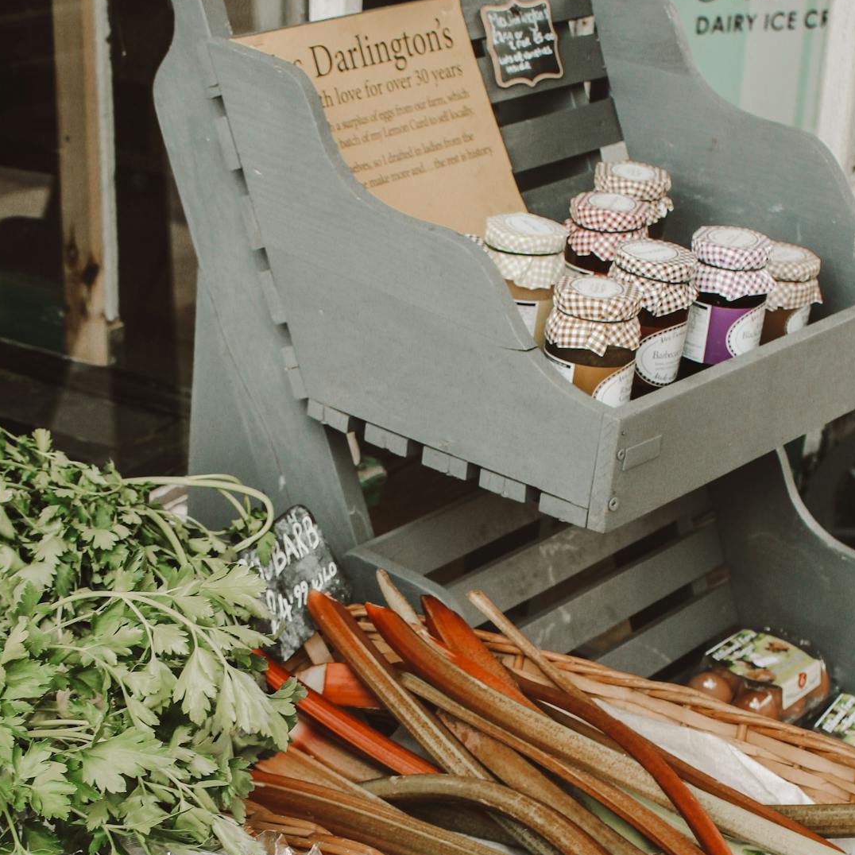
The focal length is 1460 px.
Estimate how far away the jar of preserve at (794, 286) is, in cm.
193.2
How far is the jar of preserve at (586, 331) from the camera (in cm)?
170.0
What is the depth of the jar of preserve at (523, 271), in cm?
180.6
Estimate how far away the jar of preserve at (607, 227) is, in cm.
191.9
